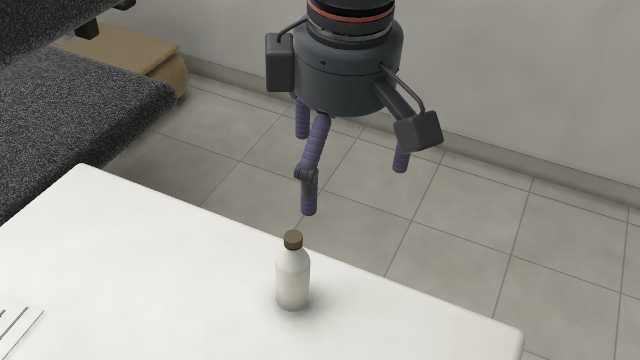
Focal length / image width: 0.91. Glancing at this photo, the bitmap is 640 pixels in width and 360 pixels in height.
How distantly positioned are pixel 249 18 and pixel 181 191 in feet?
2.572

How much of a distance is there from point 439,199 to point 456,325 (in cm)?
132.8

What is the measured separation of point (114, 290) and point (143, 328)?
3.43 inches

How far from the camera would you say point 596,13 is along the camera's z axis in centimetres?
182.6

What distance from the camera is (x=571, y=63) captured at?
6.408ft

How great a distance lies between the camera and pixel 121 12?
8.843 feet

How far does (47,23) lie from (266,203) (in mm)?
1090

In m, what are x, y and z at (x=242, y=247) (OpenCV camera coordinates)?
(-0.126, 0.110, 0.957)

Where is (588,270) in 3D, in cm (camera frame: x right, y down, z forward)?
(88.4, 29.8, 193.5)

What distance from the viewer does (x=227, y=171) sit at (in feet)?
7.305

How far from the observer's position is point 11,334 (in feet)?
2.678

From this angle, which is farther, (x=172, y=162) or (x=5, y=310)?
(x=172, y=162)

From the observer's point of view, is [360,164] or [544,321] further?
[360,164]

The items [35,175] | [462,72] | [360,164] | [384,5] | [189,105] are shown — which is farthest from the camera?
[189,105]

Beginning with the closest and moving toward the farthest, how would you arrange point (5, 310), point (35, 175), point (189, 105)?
1. point (5, 310)
2. point (35, 175)
3. point (189, 105)

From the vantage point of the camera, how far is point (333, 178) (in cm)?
222.2

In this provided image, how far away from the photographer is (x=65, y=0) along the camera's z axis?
46.05 inches

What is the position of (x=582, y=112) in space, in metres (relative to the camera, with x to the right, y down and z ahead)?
(0.911, -0.234, 2.039)

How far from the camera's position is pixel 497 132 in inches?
87.82

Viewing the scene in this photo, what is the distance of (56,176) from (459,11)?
4.564 ft

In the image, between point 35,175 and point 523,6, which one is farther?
point 523,6

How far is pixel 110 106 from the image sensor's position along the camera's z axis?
1.538 metres

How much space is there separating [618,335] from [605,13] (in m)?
0.980
